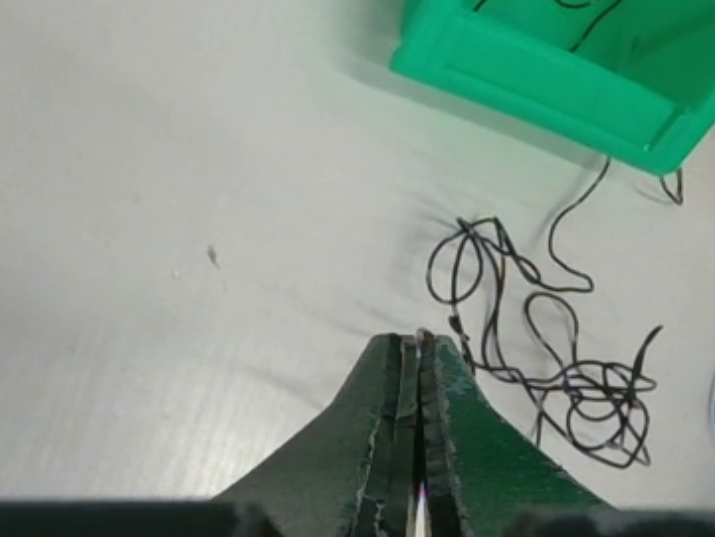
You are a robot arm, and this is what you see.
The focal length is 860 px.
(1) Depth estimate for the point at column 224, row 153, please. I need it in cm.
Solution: 29.0 centimeters
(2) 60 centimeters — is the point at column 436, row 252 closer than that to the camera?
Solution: Yes
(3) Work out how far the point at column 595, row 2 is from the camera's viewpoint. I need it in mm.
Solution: 352 millimeters
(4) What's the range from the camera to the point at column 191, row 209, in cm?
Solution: 28.3 centimeters
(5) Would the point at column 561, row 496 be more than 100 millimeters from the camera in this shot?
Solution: No
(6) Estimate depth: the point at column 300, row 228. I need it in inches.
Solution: 11.7 inches
